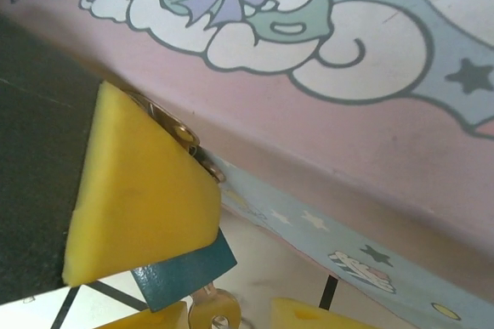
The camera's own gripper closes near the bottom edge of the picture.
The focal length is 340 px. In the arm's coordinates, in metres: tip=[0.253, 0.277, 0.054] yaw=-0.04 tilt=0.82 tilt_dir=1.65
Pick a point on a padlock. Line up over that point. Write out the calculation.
Padlock: pixel (190, 277)
Going straight down, the gripper lands at: (243, 316)
Offset right in the image ≈ -0.007 m
Offset up in the image ≈ 0.010 m
Image right, in the arm's axes = (cos(yaw), sin(yaw)) = (cos(-0.04), sin(-0.04)) = (0.999, -0.040)
Image up, in the arm's axes = (-sin(yaw), cos(yaw)) = (0.040, 0.999)
Move = offset right · image right + offset up · image up = -0.007 · (0.999, -0.040) + 0.010 · (0.040, 0.999) = (-0.007, 0.010) m
New position = tip + move = (0.253, 0.277) + (-0.007, 0.010) = (0.246, 0.287) m
Distance to move = √((-0.007)² + 0.010²) = 0.012 m
Lined up before moving (within 0.02 m)? 0.012 < 0.02, so yes
